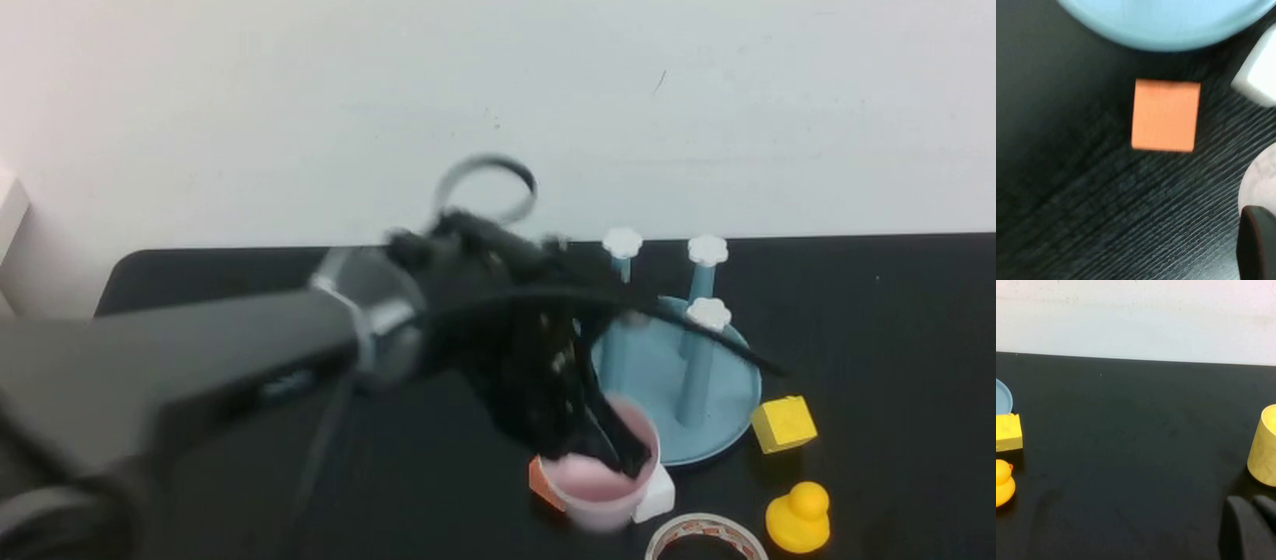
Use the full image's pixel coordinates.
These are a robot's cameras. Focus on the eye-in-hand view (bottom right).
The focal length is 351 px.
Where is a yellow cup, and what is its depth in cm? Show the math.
Position in the image: (1275, 445)
Endpoints: (1270, 405), (1270, 486)
Apparent span = 486 - 405 = 81 px
Physical span ≈ 8.5 cm
Depth = focal length · physical span / apparent span = 351 · 8.5 / 81 = 36.8 cm
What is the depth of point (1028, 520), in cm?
31.7
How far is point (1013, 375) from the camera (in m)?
0.472
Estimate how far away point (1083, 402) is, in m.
0.445
